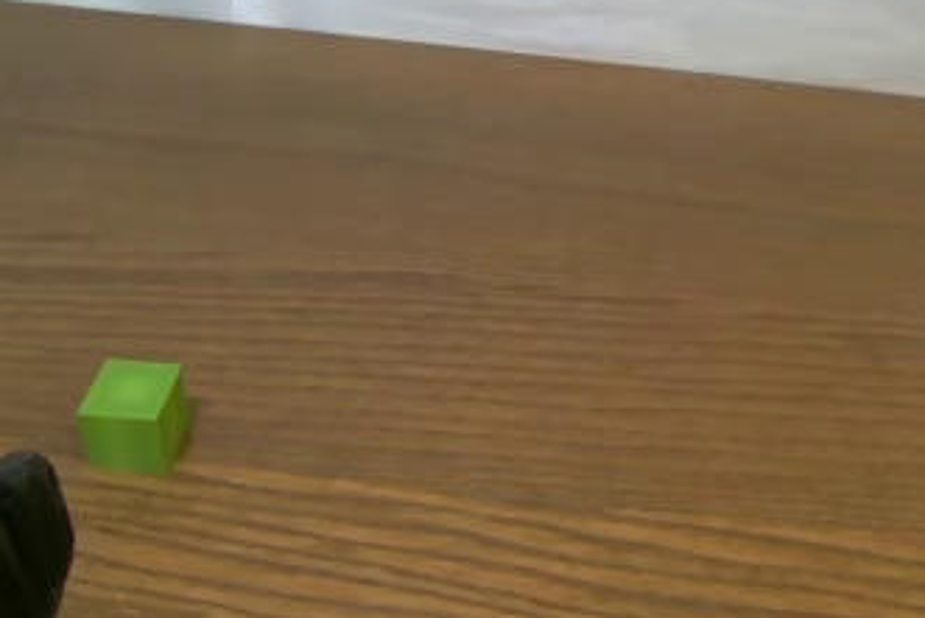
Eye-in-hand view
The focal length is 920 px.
> Is the green cube at (138,409)'s width under 65mm? (yes/no)
Yes.
